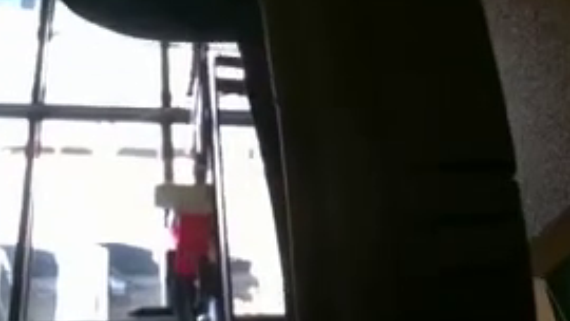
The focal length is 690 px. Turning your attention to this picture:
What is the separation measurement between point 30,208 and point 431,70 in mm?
4457

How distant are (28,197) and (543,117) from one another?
443.4 cm

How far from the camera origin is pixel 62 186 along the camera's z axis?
438.5cm

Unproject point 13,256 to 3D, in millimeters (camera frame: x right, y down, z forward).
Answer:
(-1561, 568, 4100)

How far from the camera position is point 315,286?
73mm

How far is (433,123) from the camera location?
73 millimetres

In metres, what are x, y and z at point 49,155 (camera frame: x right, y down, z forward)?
(-1.464, -0.020, 4.482)

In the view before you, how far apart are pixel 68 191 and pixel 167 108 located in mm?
837

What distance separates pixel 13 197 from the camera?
4293 millimetres

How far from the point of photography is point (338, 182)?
0.239ft

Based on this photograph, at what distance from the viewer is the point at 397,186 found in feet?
0.24

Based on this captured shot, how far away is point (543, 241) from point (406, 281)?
0.07 meters

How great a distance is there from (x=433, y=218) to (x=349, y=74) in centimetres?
1.8

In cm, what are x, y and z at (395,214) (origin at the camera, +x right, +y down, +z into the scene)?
(1.2, 0.6, 7.2)

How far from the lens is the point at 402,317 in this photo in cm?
7.0

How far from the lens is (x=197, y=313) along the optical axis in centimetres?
272.8

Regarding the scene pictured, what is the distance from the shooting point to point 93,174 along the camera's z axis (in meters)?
4.46
